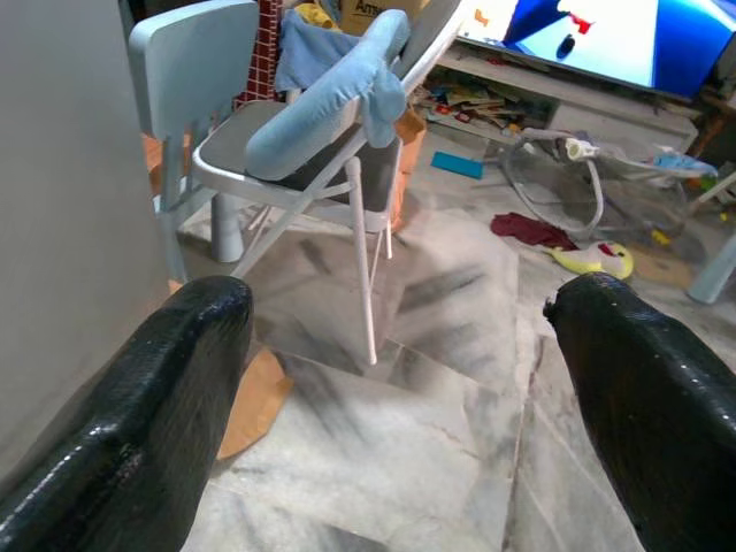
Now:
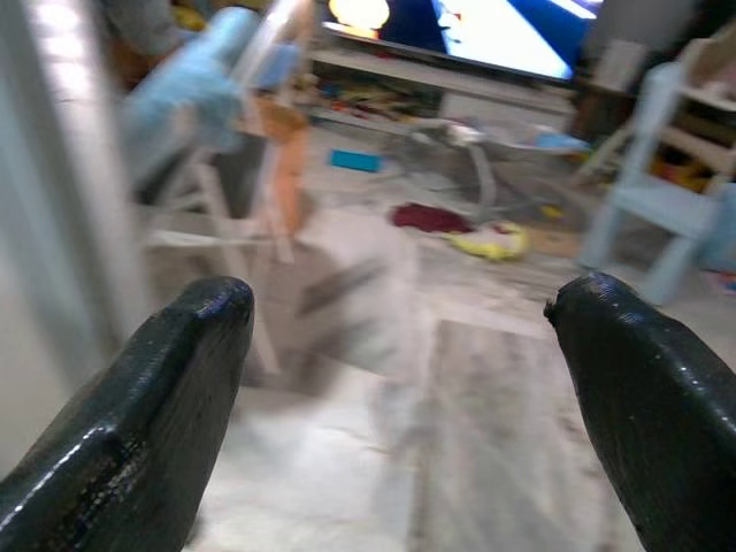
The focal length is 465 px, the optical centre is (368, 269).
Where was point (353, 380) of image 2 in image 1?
[450, 381]
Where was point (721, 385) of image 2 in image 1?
on the gripper
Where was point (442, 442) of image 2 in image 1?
[537, 458]
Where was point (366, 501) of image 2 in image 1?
[459, 503]
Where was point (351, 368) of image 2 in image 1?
[448, 370]
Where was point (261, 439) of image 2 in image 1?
[362, 426]
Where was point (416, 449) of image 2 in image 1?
[511, 460]
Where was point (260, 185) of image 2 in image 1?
[393, 182]
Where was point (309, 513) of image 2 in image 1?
[405, 504]
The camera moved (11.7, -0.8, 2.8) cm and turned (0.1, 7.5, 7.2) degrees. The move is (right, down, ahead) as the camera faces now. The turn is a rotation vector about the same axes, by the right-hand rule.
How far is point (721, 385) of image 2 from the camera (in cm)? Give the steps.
Same point in image 1: it moves with the camera, so can't triangulate
Depth by eye ~ 6.2 cm
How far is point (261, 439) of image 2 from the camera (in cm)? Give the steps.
Same point in image 1: (362, 426)
Lens distortion: small
Without the rotation = (362, 426) rotated by (-0.1, -7.5, -7.2) degrees = (321, 431)
Shift in x = 321 - 261 = 60 px
Pixels from centre = 321 - 368 = -47 px
Depth = (focal length * move right - pixels from centre * move ahead) / shift = (465 * 11.7 - (-47) * 2.8) / 60 = (5440.5 - (-131.6)) / 60 = 5572.1 / 60 = 92.9 cm
